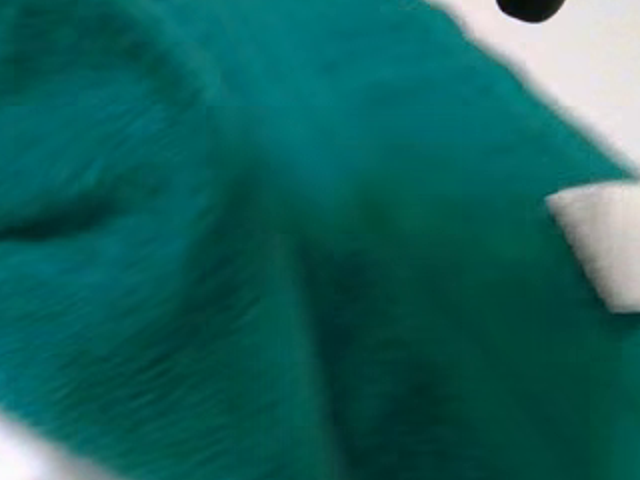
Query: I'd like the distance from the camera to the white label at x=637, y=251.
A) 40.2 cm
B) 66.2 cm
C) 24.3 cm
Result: C
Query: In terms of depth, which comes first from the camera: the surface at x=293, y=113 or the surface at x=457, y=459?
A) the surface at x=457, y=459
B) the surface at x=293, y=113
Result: A
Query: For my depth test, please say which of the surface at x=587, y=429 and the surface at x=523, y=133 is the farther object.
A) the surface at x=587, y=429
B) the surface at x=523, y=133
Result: B
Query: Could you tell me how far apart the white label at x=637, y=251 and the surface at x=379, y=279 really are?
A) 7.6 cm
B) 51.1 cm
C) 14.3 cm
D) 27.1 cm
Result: A
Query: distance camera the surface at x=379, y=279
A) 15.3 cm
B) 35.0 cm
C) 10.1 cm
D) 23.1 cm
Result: D
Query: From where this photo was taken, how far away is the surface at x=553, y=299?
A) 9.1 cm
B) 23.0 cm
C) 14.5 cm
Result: B
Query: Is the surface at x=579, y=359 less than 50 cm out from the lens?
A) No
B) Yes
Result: B
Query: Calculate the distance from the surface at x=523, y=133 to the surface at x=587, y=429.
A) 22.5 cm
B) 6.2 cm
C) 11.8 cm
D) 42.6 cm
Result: C
